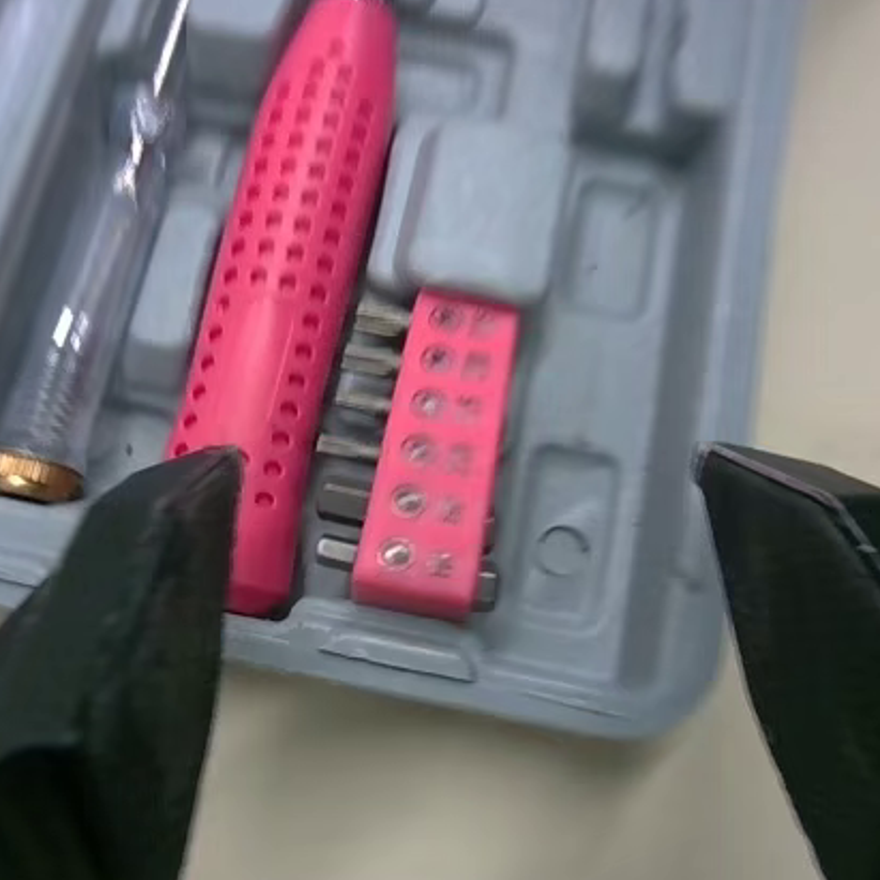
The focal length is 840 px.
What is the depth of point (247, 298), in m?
0.126
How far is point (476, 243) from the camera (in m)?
0.128
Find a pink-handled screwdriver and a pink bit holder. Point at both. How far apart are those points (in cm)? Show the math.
Pink-handled screwdriver: at (287, 283), depth ~ 12.8 cm
Pink bit holder: at (431, 444), depth ~ 12.2 cm
Difference across the image ~ 3.3 cm
Depth difference = 12.8 - 12.2 = 0.6 cm
Total distance = sqrt(difference across the image**2 + depth difference**2) = sqrt(3.3**2 + 0.6**2) = 3.4 cm
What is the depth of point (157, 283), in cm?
13.8
